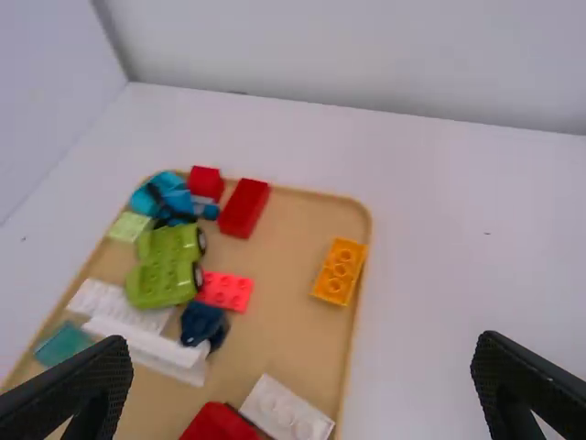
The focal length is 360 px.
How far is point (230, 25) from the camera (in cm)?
47.6
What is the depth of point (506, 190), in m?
0.399
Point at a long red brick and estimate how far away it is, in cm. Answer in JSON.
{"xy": [244, 207], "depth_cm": 36.9}
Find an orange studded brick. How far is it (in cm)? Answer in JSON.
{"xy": [339, 271], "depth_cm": 32.4}
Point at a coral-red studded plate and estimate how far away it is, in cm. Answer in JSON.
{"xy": [226, 290], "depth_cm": 32.6}
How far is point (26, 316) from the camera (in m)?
0.332
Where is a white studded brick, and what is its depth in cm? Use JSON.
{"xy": [286, 411], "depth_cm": 26.3}
